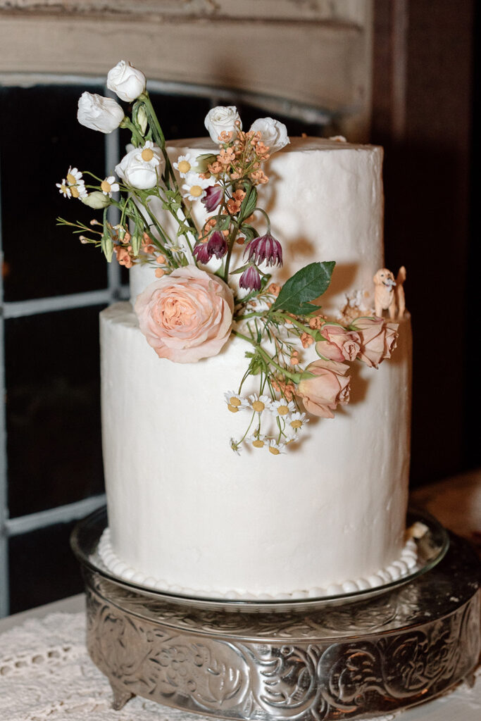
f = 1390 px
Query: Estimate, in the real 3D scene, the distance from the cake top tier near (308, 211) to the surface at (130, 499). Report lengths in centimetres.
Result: 23.8 cm
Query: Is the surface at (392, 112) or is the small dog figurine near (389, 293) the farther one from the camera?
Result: the surface at (392, 112)
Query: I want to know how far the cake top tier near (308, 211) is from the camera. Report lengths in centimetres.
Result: 92.8 cm
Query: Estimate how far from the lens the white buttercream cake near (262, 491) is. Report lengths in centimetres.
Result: 93.0 cm
